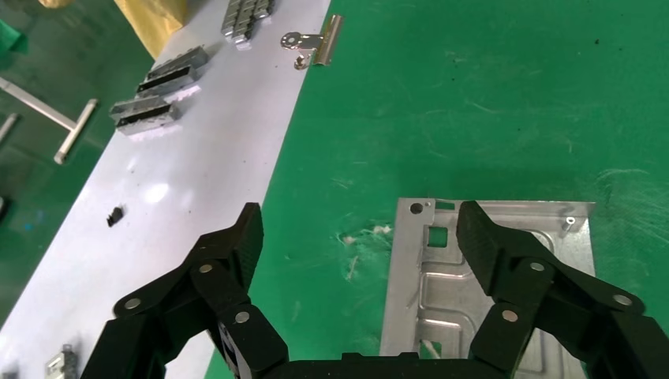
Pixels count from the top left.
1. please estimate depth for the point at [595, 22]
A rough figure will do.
26 centimetres
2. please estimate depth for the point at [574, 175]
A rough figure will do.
21 centimetres
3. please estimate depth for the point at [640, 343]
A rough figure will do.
8 centimetres
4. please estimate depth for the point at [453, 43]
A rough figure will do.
30 centimetres
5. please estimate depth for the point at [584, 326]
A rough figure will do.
10 centimetres
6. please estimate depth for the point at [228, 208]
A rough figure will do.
44 centimetres
